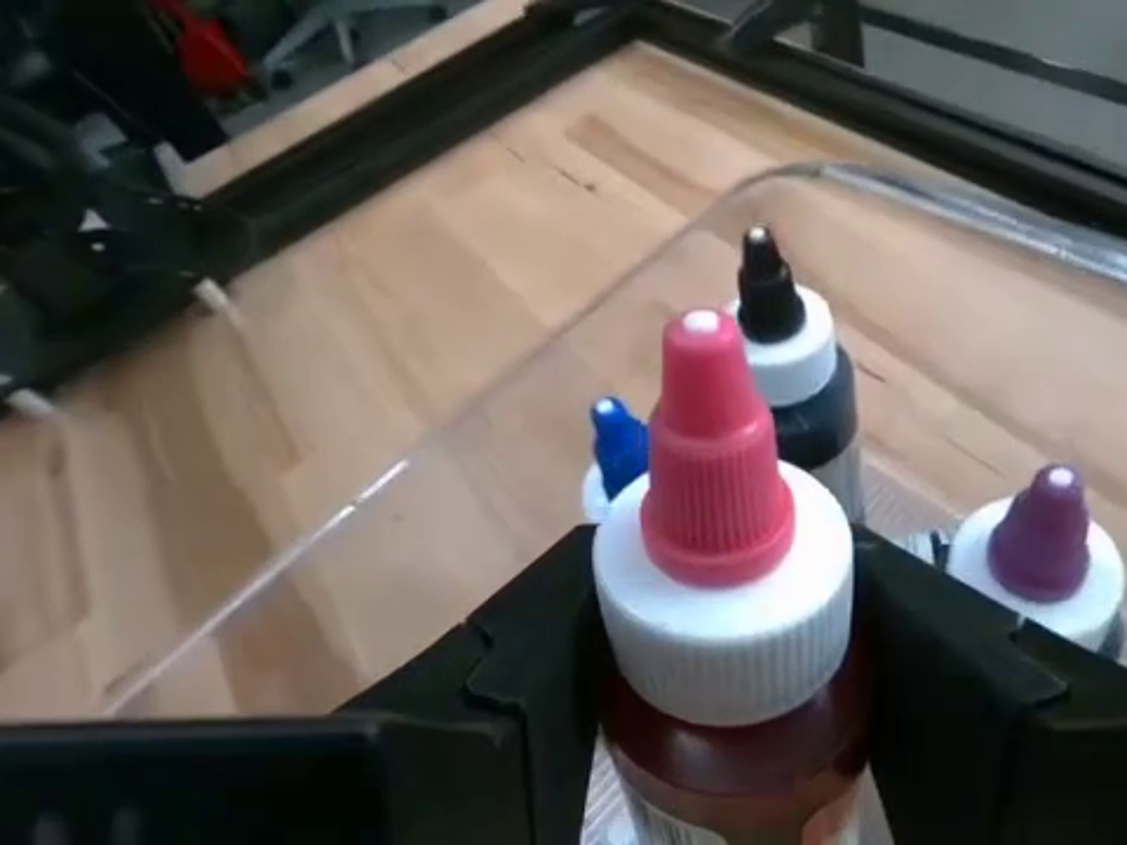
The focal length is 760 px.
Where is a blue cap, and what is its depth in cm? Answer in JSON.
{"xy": [618, 426], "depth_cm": 14.5}
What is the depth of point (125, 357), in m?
0.417
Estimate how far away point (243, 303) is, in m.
0.422
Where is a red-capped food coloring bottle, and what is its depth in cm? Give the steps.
Location: (731, 717)
Endpoints: (596, 586), (850, 572)
Apparent size = √((850 − 596)² + (586 − 572)²) = 254 px
Physical size ≈ 2.5 cm
Distance = focal length × physical size / apparent size = 760 × 2.5 / 254 = 7.5 cm
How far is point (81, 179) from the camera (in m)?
0.383
